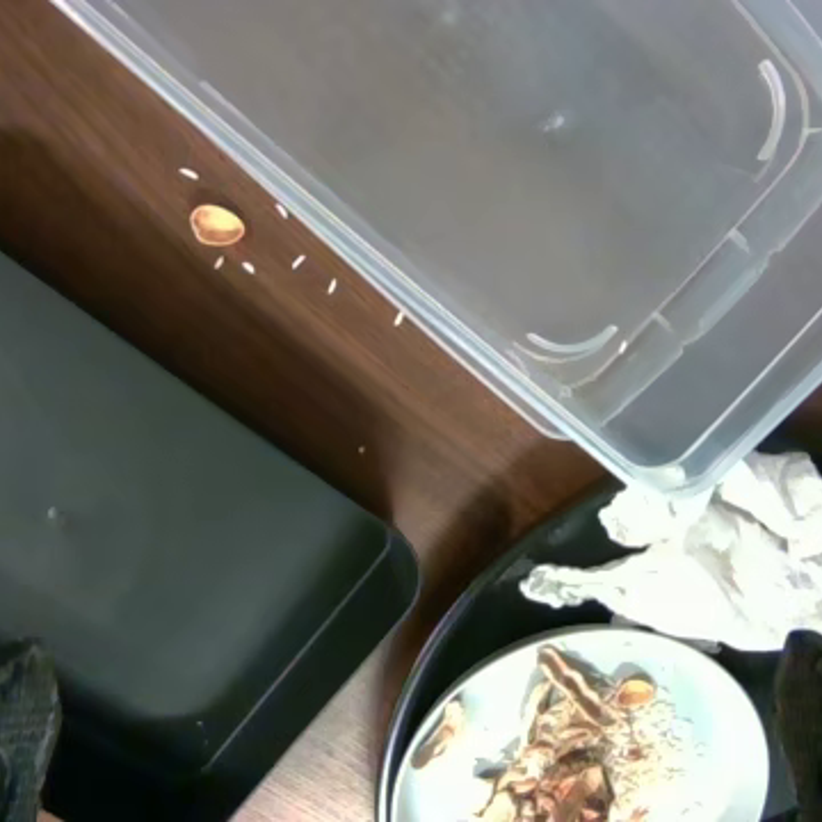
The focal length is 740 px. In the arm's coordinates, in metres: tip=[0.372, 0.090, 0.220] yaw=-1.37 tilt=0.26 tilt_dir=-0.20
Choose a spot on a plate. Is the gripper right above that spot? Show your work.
Plate: pixel (718, 788)
Going straight down, the gripper lands at: (366, 376)
Gap right in the picture ≈ 0.174 m
Gap up in the picture ≈ -0.209 m
Picture right, in the arm's axes = (cos(yaw), sin(yaw)) = (cos(-1.37), sin(-1.37)) = (0.199, -0.980)
Picture up, in the arm's axes = (-sin(yaw), cos(yaw)) = (0.980, 0.199)
Move = gap right · picture right + gap up · picture up = 0.174 · (0.199, -0.980) + (-0.209) · (0.980, 0.199) = (-0.170, -0.212) m
Target = tip + move = (0.372, 0.090) + (-0.170, -0.212) = (0.202, -0.122) m
Distance to move = √((-0.170)² + (-0.212)²) = 0.272 m
Lined up (within 0.02 m)? 0.272 ≥ 0.02, so no
